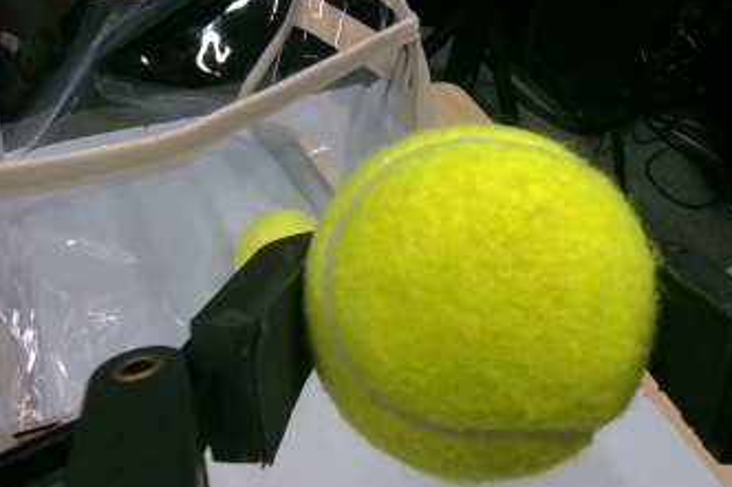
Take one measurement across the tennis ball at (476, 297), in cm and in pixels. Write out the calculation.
Physical size ≈ 6.0 cm
Opposite edges: (375, 153), (583, 448)
Size in the image = sqrt((583 - 375)^2 + (448 - 153)^2) = 361 px
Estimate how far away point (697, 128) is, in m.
1.720
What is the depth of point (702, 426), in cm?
7.5
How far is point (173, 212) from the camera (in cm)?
37.3
